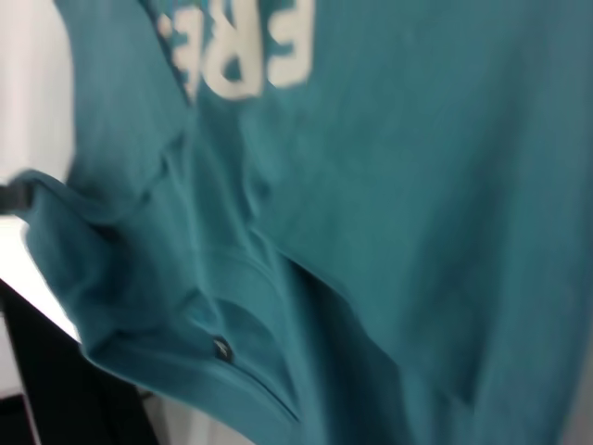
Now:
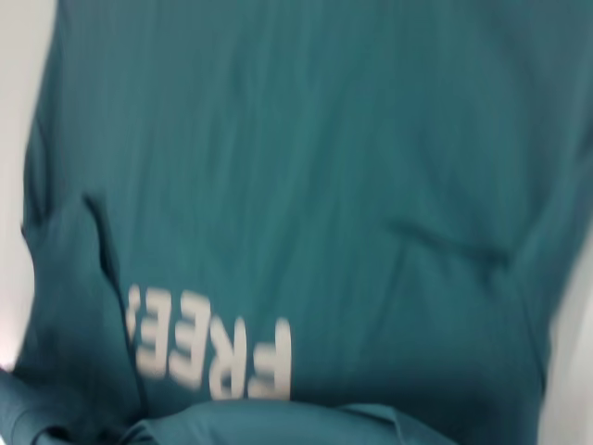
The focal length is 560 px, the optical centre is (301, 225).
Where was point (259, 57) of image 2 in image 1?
out of view
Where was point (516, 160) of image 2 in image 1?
out of view
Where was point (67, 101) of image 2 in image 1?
out of view
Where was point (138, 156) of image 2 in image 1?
out of view
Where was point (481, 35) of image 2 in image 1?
out of view
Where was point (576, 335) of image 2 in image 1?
out of view
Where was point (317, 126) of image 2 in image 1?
out of view
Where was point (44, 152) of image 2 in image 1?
out of view
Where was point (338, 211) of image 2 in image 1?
out of view
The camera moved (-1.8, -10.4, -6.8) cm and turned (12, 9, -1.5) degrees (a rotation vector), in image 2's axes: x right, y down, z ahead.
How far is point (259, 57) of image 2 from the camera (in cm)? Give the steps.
Same point in image 1: out of view, so can't triangulate
Depth by eye ≈ 37.9 cm
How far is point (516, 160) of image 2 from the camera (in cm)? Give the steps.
Same point in image 1: out of view, so can't triangulate
Depth by eye ≈ 25.9 cm
